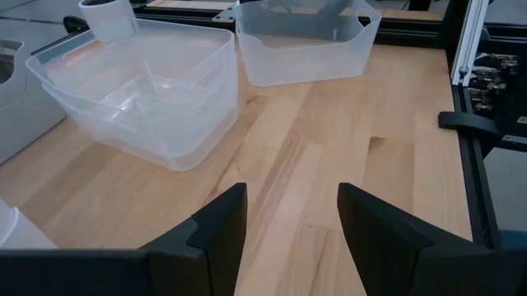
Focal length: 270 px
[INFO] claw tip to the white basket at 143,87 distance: 383 millimeters.
